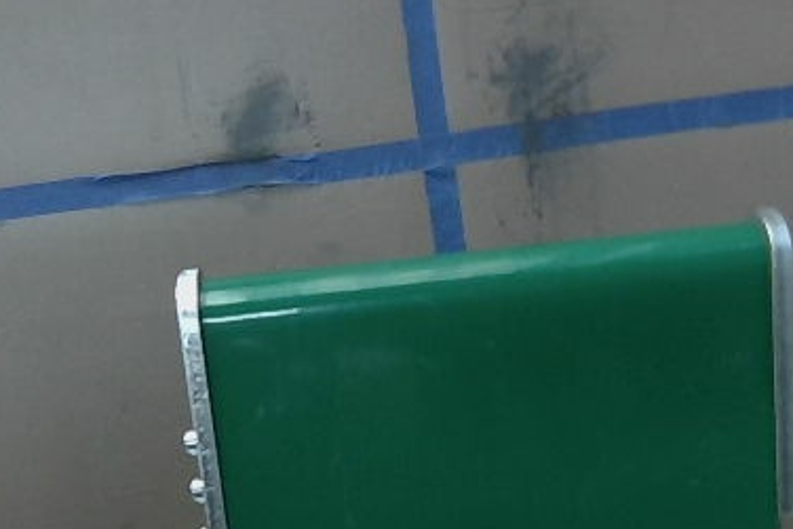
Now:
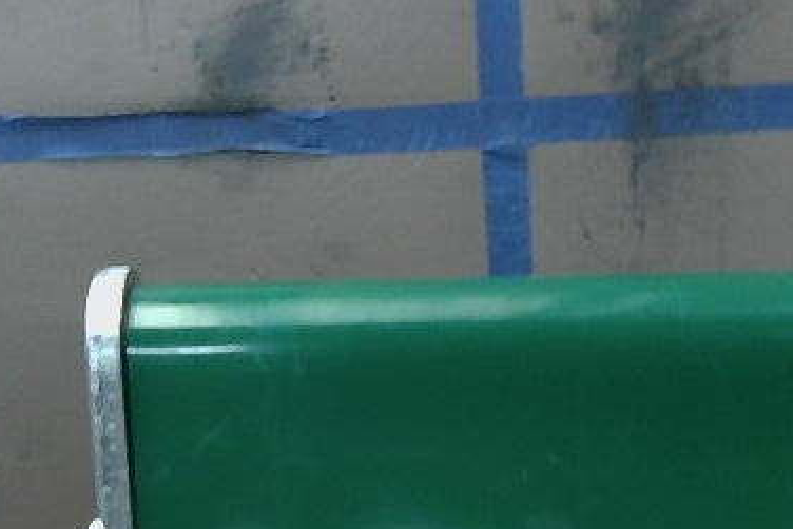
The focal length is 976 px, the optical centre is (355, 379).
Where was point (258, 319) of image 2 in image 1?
[281, 293]
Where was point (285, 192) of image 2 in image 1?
[291, 212]
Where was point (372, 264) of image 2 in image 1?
[355, 256]
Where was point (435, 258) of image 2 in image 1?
[398, 248]
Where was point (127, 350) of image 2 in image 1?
[203, 321]
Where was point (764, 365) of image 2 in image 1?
[596, 295]
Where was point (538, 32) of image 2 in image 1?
[455, 87]
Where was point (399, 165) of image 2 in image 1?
[367, 186]
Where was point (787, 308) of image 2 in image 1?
[607, 259]
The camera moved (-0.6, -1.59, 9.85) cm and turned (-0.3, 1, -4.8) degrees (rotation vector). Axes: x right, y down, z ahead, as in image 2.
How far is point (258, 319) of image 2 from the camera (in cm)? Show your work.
Match in image 1: (281, 293)
Lens distortion: small
Corrected for the turn = (281, 293) rotated by (0.3, -1, 4.8) degrees = (272, 281)
Shift in y = 281 - 319 = -38 px
Pixels from centre = 281 - 379 = -98 px
Depth = (focal length * move down - pixels from centre * move ahead) / shift = (976 * (-1.59) - (-98) * 9.85) / (-38) = (-1551.84 - (-965.3)) / (-38) = -586.54 / (-38) = 15.4 cm
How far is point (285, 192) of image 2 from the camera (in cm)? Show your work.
Match in image 1: (291, 212)
Lens distortion: small
Corrected for the turn = (291, 212) rotated by (0.3, -1, 4.8) degrees = (288, 201)
Shift in y = 201 - 192 = 9 px, too small to triangulate
Depth ≈ 22.1 cm
